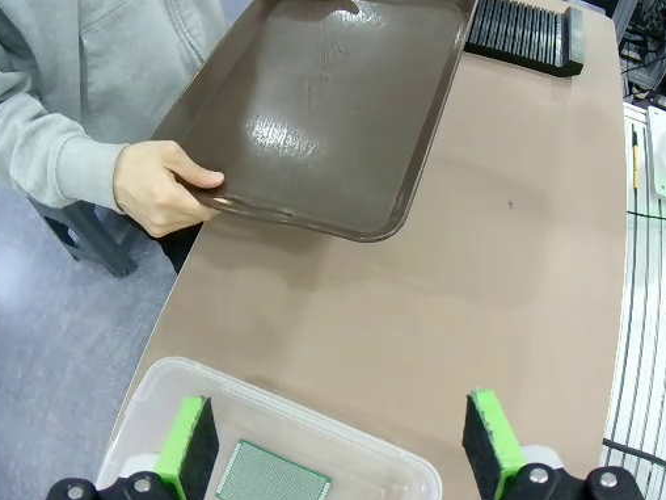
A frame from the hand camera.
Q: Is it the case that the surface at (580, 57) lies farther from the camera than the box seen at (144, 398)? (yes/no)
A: yes
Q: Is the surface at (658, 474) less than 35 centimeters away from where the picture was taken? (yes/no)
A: no
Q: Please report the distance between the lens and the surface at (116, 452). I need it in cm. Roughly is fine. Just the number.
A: 44
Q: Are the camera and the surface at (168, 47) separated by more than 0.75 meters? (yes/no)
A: no
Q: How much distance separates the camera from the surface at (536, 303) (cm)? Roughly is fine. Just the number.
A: 57
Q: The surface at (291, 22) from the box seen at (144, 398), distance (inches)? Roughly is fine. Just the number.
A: 20
